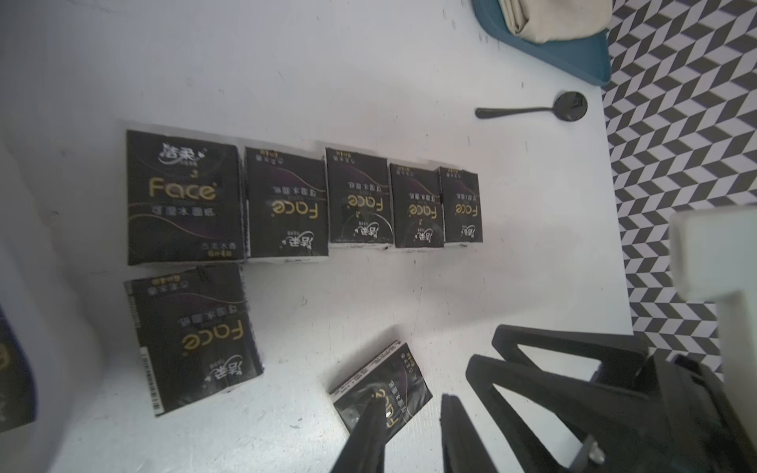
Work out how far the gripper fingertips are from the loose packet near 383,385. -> roughly 0.101m
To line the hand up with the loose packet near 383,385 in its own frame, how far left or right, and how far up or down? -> 0.006m left / 0.079m down
